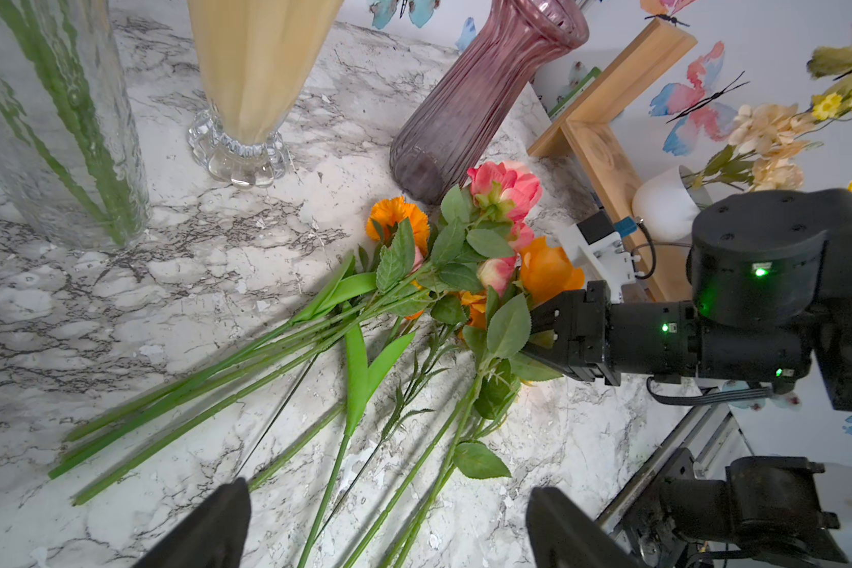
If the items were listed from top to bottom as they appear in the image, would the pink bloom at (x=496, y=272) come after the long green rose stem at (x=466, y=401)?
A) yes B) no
B
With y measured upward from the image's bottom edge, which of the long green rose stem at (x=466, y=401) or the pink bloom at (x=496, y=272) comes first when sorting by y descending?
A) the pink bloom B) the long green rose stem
A
